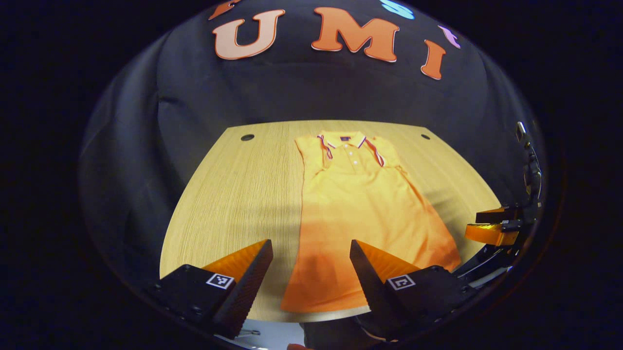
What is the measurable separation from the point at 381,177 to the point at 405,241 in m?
0.213

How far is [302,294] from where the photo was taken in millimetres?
199

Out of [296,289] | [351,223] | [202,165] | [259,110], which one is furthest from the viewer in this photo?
[259,110]

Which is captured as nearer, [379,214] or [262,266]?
[262,266]

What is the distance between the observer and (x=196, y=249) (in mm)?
245

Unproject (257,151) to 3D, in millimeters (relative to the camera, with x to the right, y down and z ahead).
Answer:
(-192, -106, 516)

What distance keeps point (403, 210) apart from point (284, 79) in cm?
65.4

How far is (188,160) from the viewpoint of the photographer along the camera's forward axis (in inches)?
23.15

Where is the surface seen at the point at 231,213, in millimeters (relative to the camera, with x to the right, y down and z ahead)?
(-192, 94, 327)

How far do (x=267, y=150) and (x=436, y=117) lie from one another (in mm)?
938

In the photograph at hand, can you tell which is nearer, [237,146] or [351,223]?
[351,223]

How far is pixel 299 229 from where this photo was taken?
1.001 ft

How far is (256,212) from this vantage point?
333 millimetres

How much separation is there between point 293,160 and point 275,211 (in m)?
0.205

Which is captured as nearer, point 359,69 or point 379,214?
point 379,214

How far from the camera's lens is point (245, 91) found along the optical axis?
0.508m

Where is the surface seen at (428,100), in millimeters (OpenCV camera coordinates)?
(613, -463, 544)

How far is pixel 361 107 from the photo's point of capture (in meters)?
0.637

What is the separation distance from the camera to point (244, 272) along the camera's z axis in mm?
84

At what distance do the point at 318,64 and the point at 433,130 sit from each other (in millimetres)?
788

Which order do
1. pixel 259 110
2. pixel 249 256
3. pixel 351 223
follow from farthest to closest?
pixel 259 110
pixel 351 223
pixel 249 256

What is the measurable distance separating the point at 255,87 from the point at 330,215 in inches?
23.95

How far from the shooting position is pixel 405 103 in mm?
588
